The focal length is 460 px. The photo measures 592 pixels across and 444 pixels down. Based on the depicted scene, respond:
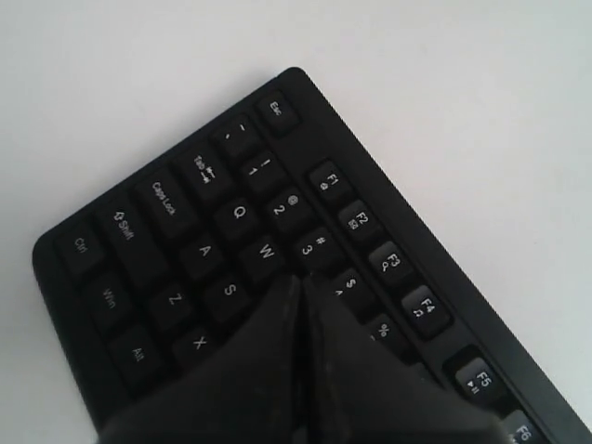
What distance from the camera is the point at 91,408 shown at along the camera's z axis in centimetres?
17.4

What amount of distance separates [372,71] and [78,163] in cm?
13.9

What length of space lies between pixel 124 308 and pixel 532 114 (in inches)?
7.33

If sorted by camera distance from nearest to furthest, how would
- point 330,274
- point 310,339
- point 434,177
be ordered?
1. point 310,339
2. point 330,274
3. point 434,177

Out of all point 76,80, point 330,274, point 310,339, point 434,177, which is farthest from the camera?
point 76,80

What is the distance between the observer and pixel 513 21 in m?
0.207

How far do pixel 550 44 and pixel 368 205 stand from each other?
0.386 feet

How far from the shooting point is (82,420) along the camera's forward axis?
18.2 cm

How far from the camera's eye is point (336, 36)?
0.694 ft

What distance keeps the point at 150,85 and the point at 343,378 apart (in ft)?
0.600

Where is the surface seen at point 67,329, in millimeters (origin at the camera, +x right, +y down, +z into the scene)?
(-88, 41, 179)

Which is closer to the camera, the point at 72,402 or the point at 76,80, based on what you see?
the point at 72,402

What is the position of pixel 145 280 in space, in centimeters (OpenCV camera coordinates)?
(-5.7, 2.2, 17.6)

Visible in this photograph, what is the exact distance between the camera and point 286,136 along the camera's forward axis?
0.184 m

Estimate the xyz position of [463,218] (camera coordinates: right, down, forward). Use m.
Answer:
(0.069, -0.001, 0.190)

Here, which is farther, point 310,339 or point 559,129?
point 559,129

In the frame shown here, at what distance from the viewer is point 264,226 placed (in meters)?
0.176

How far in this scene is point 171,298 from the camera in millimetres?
174

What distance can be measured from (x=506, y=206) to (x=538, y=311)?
4.3 centimetres

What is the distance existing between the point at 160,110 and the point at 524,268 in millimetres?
170

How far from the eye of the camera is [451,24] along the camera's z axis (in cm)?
20.9

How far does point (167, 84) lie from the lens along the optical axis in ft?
0.693

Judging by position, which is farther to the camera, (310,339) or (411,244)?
(411,244)
